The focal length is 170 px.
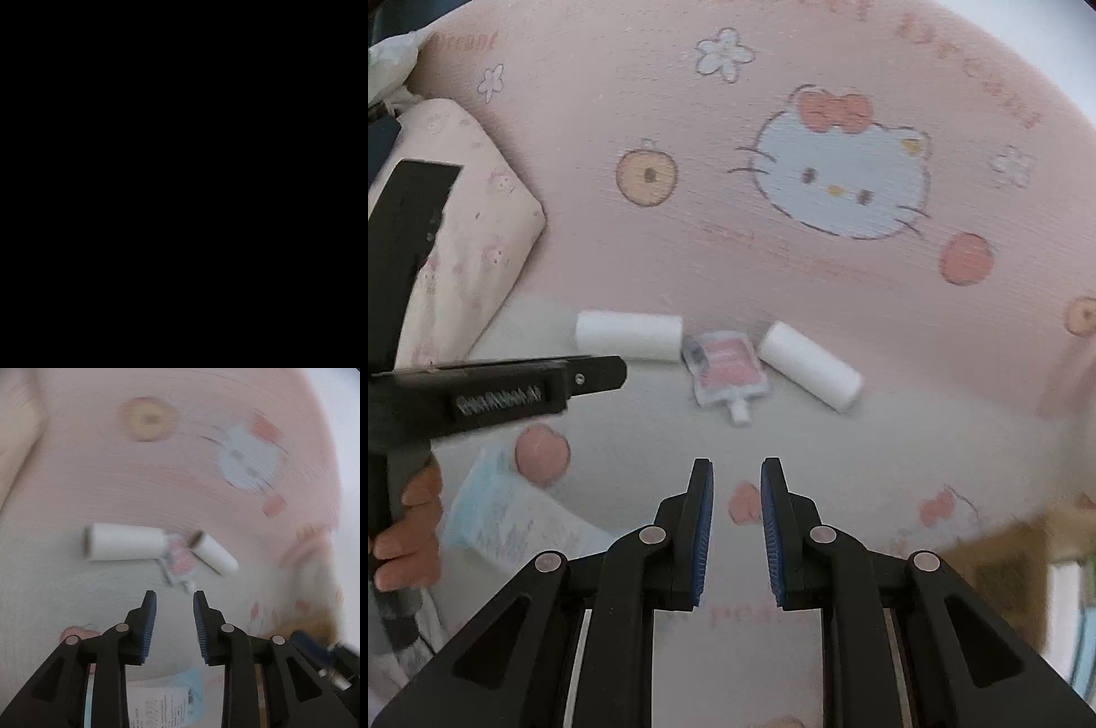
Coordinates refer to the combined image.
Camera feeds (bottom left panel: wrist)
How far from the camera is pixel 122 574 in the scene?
0.701ft

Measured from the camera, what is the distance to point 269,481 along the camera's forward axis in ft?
1.054

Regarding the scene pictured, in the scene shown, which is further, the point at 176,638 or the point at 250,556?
the point at 250,556

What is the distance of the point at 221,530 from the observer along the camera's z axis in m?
0.376

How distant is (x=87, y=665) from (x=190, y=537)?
0.276 metres

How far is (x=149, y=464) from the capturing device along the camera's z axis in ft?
0.729

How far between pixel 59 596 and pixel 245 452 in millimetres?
353

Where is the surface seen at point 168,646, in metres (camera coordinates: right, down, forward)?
(-0.016, 0.135, 0.209)

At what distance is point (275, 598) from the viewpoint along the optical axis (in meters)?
0.488

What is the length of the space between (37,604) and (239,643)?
0.190 m

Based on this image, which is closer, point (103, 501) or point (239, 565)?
point (103, 501)

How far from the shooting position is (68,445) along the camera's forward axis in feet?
0.507

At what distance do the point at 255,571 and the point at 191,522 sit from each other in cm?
27.7

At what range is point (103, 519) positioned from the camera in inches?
8.76

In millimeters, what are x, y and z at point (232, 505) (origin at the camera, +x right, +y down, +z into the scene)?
(111, -90, 344)

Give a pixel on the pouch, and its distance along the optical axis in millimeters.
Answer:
(179, 562), 265 millimeters

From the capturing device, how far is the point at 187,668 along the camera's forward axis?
0.212 meters

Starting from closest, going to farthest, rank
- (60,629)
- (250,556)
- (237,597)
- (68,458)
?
(60,629), (68,458), (237,597), (250,556)
